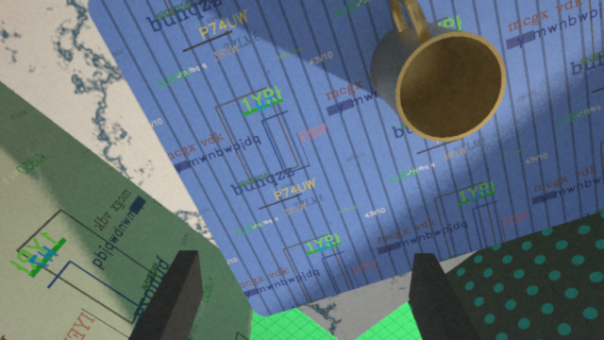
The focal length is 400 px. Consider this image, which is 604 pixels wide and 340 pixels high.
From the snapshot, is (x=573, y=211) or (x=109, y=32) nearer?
(x=109, y=32)

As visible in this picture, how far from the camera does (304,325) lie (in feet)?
4.47

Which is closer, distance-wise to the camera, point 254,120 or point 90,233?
point 254,120

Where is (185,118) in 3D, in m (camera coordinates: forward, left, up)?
(0.397, 0.115, 0.051)

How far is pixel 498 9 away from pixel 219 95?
10.57 inches

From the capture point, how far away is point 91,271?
0.58 m

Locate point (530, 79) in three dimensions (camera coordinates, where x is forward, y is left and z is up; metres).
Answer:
(0.391, -0.222, 0.087)

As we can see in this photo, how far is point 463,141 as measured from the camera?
0.41m

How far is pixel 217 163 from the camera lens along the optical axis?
0.42 meters

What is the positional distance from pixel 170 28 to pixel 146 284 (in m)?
0.44

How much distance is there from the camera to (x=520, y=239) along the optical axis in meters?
0.78

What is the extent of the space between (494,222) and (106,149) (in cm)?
42.5

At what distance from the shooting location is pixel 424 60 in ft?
1.24

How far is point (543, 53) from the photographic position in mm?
381

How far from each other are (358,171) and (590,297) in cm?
46.4

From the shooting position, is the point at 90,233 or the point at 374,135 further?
the point at 90,233

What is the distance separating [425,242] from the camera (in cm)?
46.3

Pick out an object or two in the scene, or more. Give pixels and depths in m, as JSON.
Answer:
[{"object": "mug", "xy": [437, 76], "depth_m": 0.383}]
